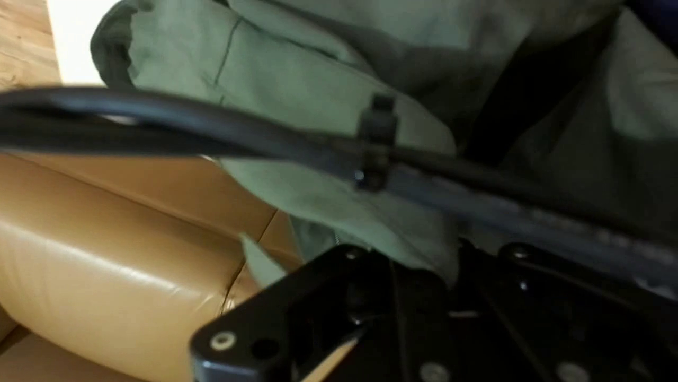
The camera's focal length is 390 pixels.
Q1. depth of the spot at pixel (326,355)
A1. 111 mm

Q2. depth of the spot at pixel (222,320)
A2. 92 mm

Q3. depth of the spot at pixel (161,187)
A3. 876 mm

